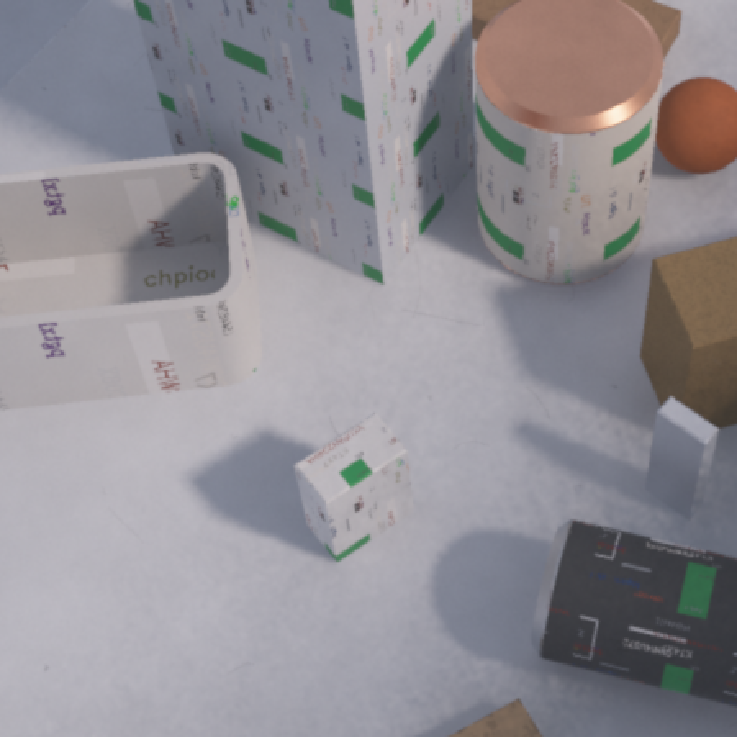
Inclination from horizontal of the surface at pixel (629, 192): 90°
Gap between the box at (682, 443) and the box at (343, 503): 4 inches
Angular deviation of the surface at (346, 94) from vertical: 0°
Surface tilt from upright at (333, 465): 90°
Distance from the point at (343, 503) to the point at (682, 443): 5 inches
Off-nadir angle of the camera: 32°
